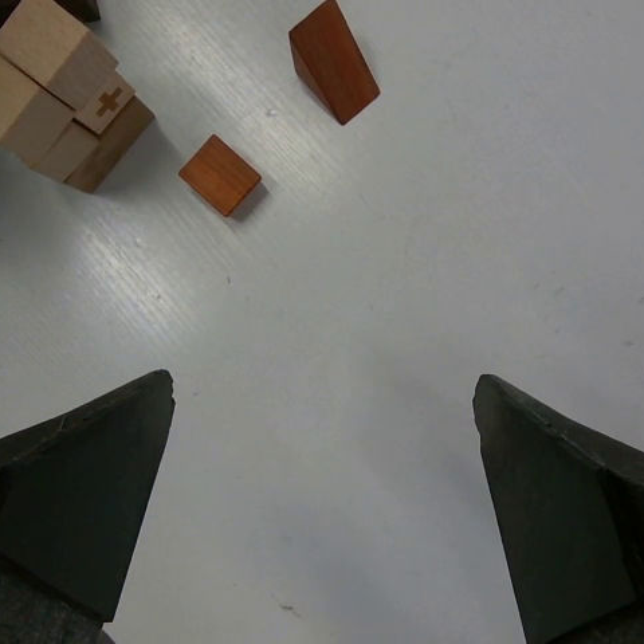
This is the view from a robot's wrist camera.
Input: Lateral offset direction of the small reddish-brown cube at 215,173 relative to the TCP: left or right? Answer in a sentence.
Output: Relative to my fingers, the small reddish-brown cube at 215,173 is on my left.
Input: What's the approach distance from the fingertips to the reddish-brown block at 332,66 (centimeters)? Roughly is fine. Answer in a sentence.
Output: Projected onto the approach axis, the distance from the fingertips to the reddish-brown block at 332,66 comes to 20 cm.
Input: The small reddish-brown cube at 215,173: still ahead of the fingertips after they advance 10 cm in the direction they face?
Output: yes
